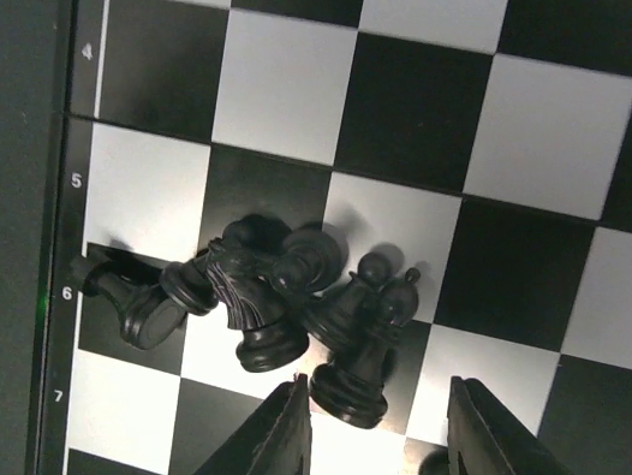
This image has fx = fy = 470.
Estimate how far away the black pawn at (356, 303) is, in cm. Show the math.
Physical size ≈ 2.3 cm
Endpoints: (317, 337), (392, 272)
Apparent size = √((392 − 317)² + (337 − 272)²) = 99 px
Distance = focal length × physical size / apparent size = 470 × 2.3 / 99 = 10.9 cm
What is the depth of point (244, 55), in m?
0.112
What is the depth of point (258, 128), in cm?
11.4
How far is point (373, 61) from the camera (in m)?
0.108
